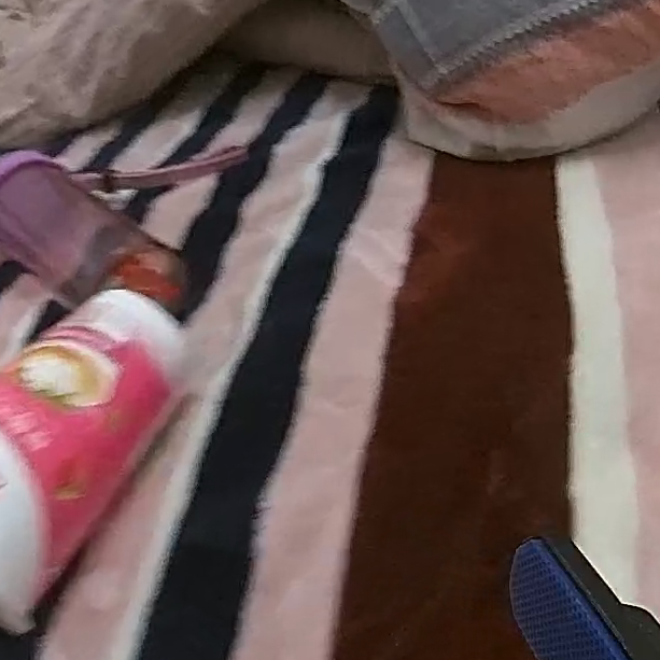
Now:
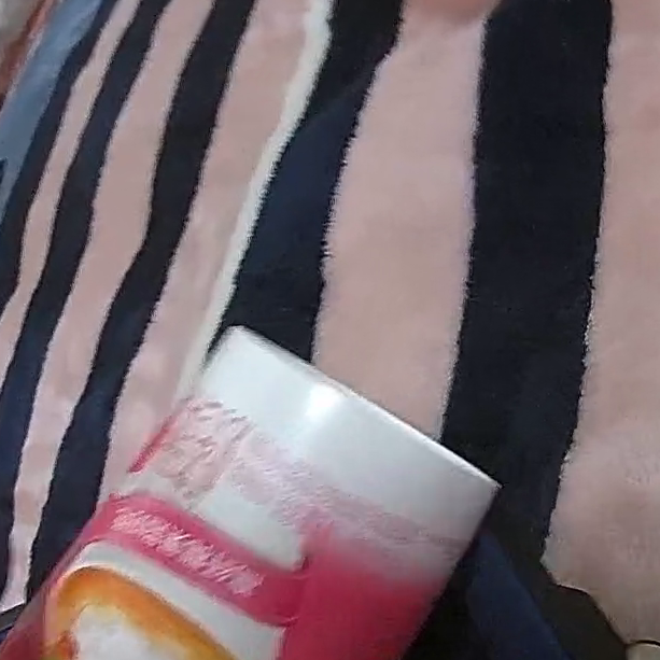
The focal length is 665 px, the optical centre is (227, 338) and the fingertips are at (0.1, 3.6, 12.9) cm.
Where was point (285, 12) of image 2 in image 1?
[5, 321]
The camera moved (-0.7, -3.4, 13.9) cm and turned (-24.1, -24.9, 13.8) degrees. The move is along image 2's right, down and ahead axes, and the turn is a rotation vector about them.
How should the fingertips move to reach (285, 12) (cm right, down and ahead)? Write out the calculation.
In image 1: (5, 321)
Lens distortion: too large to triangulate
Depth ≈ 22.7 cm
Right of the camera ≈ 2.2 cm
Down from the camera ≈ -12.2 cm
Offset = (right, down, depth) − fingertips = (2.2, -12.2, 22.7) − (0.1, 3.6, 12.9) = (2.1, -15.8, 9.8) cm
Would the fingertips close on that exact spot? no
